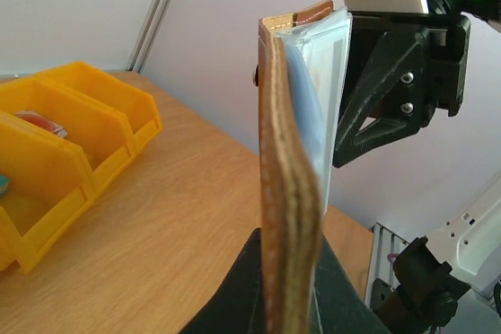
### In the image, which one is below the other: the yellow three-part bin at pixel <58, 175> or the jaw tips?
the jaw tips

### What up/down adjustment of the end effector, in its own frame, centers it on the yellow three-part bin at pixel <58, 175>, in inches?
down: 6.3

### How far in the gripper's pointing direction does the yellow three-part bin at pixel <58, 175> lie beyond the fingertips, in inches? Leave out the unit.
10.4

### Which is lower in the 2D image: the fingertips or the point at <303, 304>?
the point at <303, 304>

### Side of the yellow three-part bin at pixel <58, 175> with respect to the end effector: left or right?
left

